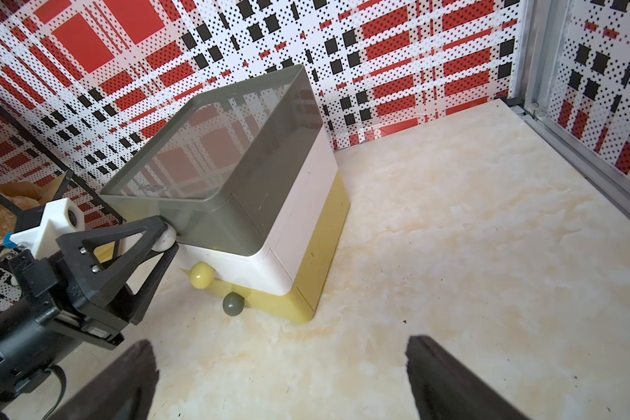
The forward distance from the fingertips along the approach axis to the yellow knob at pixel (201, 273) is 181mm.
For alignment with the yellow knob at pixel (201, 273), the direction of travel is left.
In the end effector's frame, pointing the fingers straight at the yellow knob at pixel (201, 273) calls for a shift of 91mm to the left and 113mm down.
